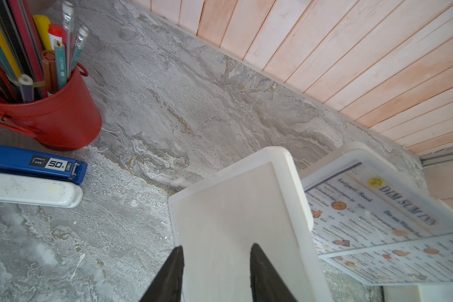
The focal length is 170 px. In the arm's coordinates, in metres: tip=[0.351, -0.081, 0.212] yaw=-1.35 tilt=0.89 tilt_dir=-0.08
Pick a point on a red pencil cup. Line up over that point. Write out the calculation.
Red pencil cup: at (61, 119)
Going straight down, the gripper lands at: (177, 236)
Offset right in the picture ≈ -0.148 m
Offset up in the picture ≈ 0.121 m
Picture right, in the arm's axes = (cos(yaw), sin(yaw)) = (cos(-1.35), sin(-1.35)) = (0.219, -0.976)
Picture up, in the arm's axes = (-sin(yaw), cos(yaw)) = (0.976, 0.219)
Move = offset right × picture right + offset up × picture up = -0.148 × (0.219, -0.976) + 0.121 × (0.976, 0.219) = (0.086, 0.171) m
Goal = tip + move = (0.351, -0.081) + (0.086, 0.171) = (0.437, 0.090) m
Length of the move = √(0.086² + 0.171²) = 0.191 m
Lined up to begin with (within 0.02 m)? 0.191 ≥ 0.02, so no
